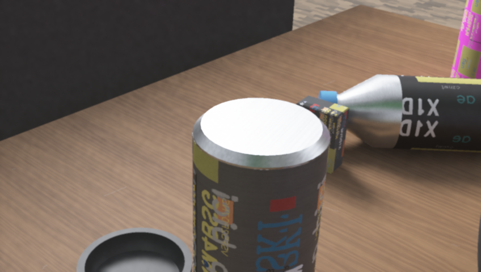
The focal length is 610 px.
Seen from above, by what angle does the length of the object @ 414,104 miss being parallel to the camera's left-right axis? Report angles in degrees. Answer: 2 degrees
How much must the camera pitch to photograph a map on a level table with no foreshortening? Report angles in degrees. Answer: 61 degrees
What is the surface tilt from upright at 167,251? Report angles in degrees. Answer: 25 degrees
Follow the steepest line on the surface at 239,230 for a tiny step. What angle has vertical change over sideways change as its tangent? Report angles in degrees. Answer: 90 degrees
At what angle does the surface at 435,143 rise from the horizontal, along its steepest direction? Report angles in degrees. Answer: 63 degrees
